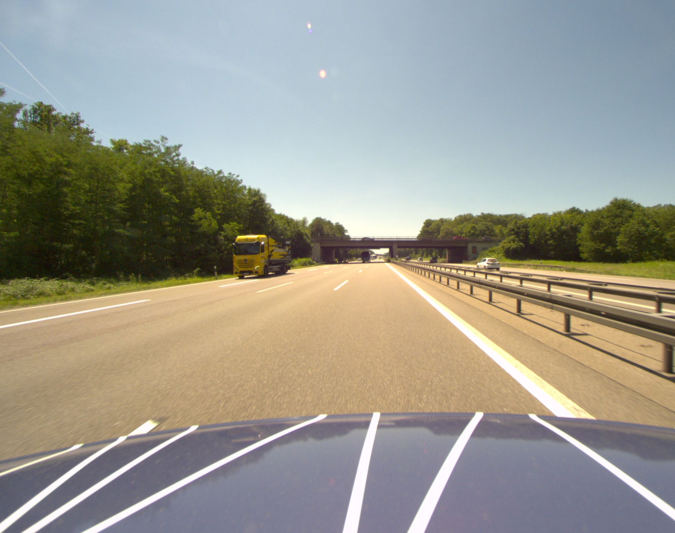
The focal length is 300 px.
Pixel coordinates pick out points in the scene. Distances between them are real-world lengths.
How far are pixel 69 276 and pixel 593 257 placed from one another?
257 ft

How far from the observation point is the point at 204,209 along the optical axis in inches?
1471

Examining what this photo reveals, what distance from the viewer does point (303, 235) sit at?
76.4m

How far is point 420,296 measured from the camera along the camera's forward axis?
39.0ft

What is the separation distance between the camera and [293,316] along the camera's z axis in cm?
903

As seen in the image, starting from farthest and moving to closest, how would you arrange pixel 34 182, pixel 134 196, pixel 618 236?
pixel 618 236
pixel 134 196
pixel 34 182

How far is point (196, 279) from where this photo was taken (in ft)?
95.8

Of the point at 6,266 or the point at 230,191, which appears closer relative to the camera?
the point at 6,266

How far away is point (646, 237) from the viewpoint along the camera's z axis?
47663 millimetres

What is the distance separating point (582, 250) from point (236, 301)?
84.4m

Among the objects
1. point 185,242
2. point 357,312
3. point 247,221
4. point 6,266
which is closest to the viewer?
point 357,312

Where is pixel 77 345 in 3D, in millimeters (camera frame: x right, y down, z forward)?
(-5366, 1649, 7188)

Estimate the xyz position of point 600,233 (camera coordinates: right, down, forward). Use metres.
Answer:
(52.04, -6.49, 53.37)

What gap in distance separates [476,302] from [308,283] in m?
12.4

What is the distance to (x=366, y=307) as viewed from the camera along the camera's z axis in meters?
9.83

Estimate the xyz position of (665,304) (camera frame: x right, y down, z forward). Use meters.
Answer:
(6.31, 0.74, 5.05)

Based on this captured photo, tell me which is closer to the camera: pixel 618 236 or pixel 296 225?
pixel 618 236

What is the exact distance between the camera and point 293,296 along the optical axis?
13899mm

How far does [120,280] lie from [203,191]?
15.3 m

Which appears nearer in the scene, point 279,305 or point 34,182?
point 279,305

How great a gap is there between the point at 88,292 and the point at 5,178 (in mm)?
13763

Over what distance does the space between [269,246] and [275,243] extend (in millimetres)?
1514

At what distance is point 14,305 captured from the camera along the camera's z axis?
1523 cm
